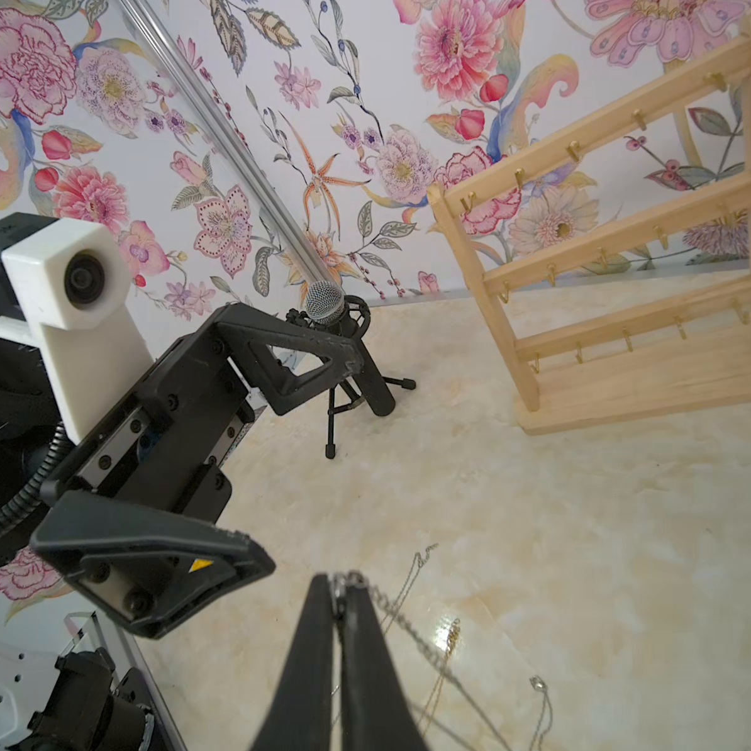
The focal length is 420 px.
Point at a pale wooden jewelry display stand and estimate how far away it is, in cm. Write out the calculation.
Pixel: (717, 368)
Edge pixels: (604, 107), (652, 416)
Size in the image = √((652 − 604)² + (416 − 107)²) = 313 px
Actual size ≈ 27.0 cm
Distance from the camera = focal length × actual size ÷ size in the image = 420 × 27.0 ÷ 313 = 36.2 cm
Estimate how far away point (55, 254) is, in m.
0.14
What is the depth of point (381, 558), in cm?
49.1
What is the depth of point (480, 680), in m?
0.35
